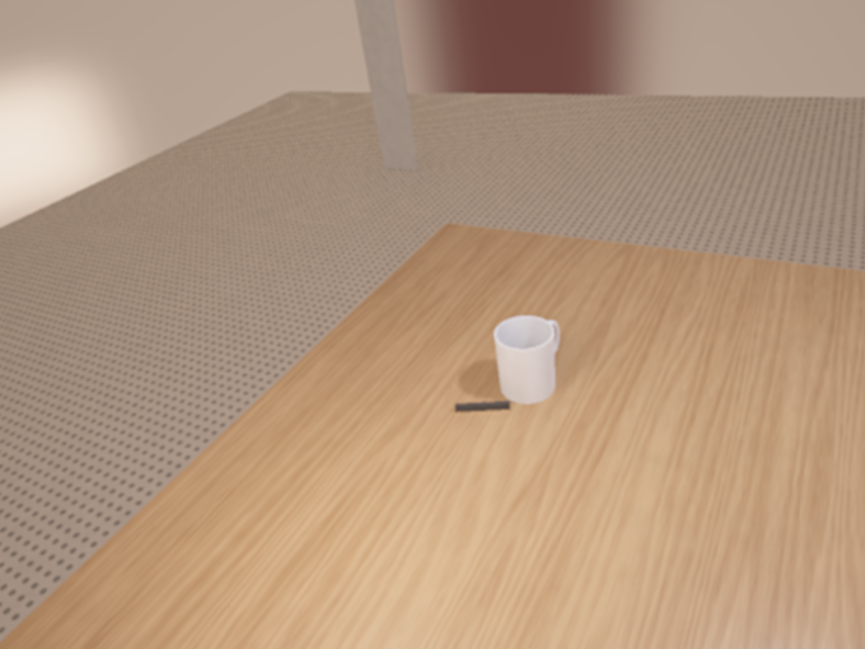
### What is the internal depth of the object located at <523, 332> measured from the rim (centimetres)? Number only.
10.9

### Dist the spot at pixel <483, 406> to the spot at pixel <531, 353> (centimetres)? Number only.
12.6

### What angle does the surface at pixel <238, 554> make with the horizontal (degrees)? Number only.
0

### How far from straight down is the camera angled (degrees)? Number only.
56

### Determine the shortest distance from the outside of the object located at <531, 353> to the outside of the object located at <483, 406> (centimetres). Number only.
1.3

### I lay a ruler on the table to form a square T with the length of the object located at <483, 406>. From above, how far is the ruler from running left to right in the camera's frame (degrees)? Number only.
81

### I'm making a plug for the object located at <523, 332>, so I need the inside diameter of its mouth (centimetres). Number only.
9.1

